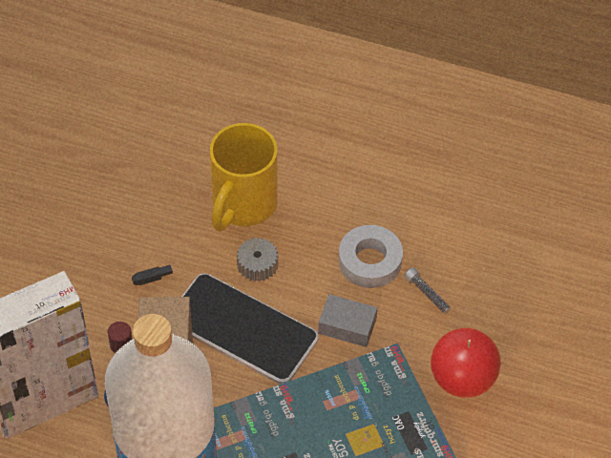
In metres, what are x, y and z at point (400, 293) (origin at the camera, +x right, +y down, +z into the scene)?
(0.096, 0.065, 1.756)

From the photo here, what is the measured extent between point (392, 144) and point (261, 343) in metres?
0.289

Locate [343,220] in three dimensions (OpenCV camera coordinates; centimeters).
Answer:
(3.9, -0.8, 180.6)

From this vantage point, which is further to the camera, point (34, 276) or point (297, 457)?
point (34, 276)

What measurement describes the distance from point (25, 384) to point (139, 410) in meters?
0.232

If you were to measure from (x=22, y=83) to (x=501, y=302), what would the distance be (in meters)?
0.583

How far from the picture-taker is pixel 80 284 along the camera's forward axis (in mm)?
1758

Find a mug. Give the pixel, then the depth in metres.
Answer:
[242, 191], 1.749 metres

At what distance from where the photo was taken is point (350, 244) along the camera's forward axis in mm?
1766

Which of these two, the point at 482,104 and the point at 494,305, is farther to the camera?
the point at 482,104

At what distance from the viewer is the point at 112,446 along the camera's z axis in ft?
5.430

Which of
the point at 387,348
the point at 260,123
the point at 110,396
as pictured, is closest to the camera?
the point at 110,396

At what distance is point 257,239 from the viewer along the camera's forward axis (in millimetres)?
1768

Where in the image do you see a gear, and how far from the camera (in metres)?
(257, 260), 1.754 metres

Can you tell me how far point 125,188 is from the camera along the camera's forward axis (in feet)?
5.992

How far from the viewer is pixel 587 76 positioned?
2.990 meters

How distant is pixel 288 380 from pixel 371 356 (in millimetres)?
85

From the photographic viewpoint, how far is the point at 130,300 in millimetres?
1748

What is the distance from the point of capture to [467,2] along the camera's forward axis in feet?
10.118
